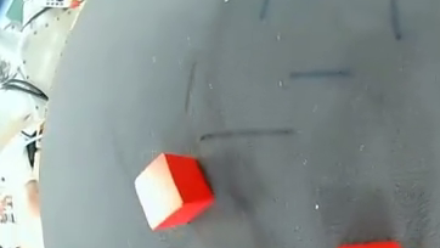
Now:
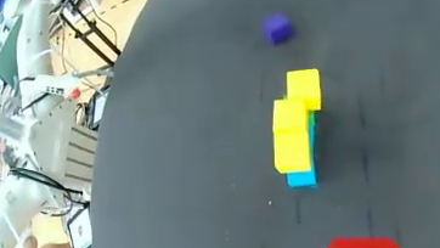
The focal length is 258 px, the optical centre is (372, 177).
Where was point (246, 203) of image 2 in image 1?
[194, 10]
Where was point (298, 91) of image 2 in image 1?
out of view
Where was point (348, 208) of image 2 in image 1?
out of view
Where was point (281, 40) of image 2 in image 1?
out of view
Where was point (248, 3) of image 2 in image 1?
out of view
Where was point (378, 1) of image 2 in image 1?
out of view
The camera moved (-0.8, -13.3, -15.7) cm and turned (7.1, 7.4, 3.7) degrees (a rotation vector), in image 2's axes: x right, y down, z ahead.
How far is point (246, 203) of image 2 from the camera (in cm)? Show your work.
In image 1: (194, 10)
Lens distortion: too large to triangulate
Estimated depth ≈ 28.0 cm
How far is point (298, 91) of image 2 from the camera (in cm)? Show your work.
In image 1: out of view, so can't triangulate
Estimated depth ≈ 22.0 cm
